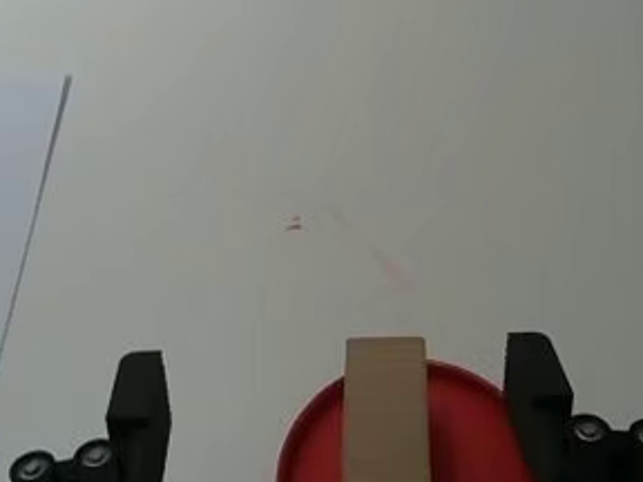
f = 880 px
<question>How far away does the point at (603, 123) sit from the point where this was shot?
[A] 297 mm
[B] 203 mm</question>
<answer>A</answer>
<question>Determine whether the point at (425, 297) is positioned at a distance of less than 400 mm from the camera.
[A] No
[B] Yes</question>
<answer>B</answer>
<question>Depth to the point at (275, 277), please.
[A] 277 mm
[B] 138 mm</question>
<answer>A</answer>
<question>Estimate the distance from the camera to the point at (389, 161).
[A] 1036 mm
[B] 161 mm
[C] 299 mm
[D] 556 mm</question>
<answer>C</answer>
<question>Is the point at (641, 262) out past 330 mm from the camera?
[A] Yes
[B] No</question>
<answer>B</answer>
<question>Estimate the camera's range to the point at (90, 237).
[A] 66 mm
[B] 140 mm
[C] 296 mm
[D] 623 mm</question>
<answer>C</answer>
